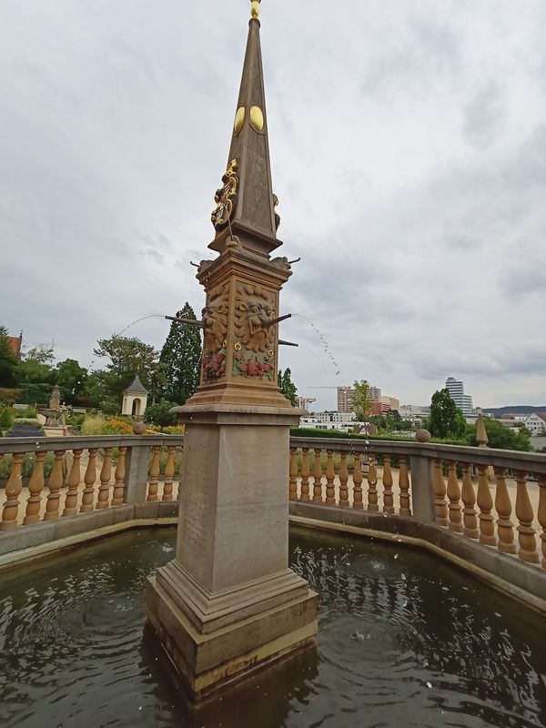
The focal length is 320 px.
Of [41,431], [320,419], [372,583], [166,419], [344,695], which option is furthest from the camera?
[320,419]

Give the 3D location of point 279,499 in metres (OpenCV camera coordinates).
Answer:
(0.06, 1.12, 2.69)

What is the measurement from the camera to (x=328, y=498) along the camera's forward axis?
5105 millimetres

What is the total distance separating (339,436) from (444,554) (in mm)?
14701

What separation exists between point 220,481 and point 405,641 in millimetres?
1868

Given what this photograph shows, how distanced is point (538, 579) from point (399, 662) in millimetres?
1636

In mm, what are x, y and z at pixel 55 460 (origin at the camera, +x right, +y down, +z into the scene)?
(-2781, 1242, 4160)

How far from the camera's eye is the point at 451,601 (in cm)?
302

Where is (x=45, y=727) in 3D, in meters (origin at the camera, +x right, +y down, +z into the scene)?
(-1.20, 1.92, 1.71)

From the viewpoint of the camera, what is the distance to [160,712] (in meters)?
1.83

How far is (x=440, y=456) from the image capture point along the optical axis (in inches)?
165

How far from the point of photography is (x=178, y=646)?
2.16 m

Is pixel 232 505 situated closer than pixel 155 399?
Yes

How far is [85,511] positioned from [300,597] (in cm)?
337

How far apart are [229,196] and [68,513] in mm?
4368

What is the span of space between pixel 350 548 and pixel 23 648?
340cm

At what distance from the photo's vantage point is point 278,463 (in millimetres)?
2711

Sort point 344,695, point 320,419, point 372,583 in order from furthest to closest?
point 320,419 → point 372,583 → point 344,695

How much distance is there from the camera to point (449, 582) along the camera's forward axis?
3.35 metres

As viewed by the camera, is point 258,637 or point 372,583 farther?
point 372,583

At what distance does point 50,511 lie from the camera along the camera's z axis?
13.2 feet

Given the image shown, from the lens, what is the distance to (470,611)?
9.38 ft

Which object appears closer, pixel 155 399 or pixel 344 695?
pixel 344 695
